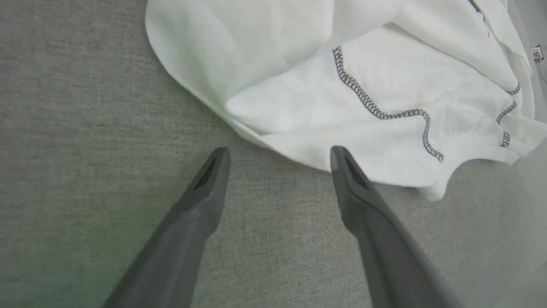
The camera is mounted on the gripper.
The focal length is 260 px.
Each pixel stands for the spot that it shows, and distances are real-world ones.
The Euclidean distance from the spot at column 421, row 277 to the spot at column 399, row 256 measures 0.006 metres.
The z-distance from the camera to the spot at column 217, row 205 is 0.087 metres.
In this photo, of the spot at column 470, row 282 and the spot at column 303, row 51, the one closer to the camera is the spot at column 303, row 51.
Between the spot at column 127, row 250 and the spot at column 399, row 256, the object deeper in the scene is the spot at column 127, row 250.
In this image, the depth of the spot at column 218, row 6 is roughly 0.094 metres.
